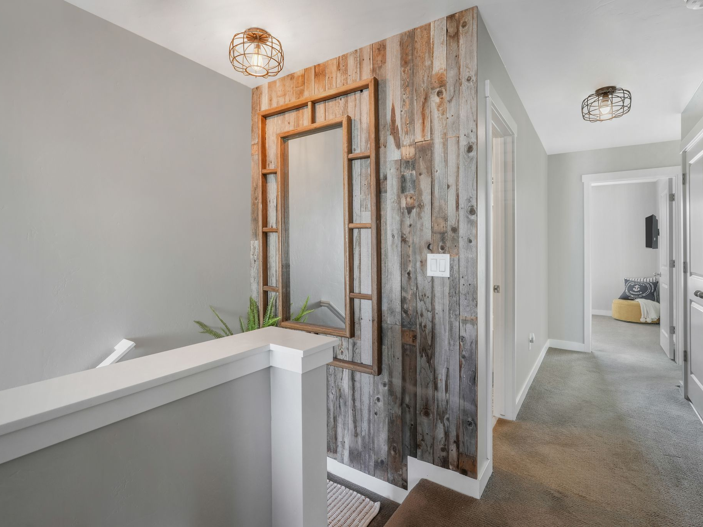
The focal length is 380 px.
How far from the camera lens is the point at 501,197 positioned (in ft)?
8.59

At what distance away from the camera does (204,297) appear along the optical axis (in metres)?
2.28

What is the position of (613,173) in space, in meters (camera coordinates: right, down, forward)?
(2.93, -1.01, 4.33)

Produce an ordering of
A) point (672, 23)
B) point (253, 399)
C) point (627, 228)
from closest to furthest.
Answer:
point (253, 399) → point (672, 23) → point (627, 228)

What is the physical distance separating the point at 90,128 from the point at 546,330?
479 cm

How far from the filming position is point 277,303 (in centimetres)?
243

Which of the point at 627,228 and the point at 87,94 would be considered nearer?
the point at 87,94

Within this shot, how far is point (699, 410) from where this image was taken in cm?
273

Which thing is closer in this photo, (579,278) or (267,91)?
(267,91)

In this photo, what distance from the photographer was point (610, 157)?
4.35 m

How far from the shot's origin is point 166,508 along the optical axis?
0.87 m

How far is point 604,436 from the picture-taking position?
248 centimetres

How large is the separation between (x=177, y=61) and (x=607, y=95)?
2854mm

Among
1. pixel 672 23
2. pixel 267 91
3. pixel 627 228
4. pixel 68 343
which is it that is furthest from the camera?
pixel 627 228

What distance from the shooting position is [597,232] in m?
6.82

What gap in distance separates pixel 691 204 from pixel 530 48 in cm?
174

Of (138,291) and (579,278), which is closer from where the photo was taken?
(138,291)

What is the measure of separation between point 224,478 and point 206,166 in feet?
6.05

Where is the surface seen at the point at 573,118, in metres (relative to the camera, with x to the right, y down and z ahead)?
(1.94, -1.27, 3.37)

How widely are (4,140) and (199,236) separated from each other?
0.98 metres

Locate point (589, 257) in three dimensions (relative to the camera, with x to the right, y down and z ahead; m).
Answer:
(2.73, -0.07, 4.45)

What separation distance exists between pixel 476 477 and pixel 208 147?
234 centimetres

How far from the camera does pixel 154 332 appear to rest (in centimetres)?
201
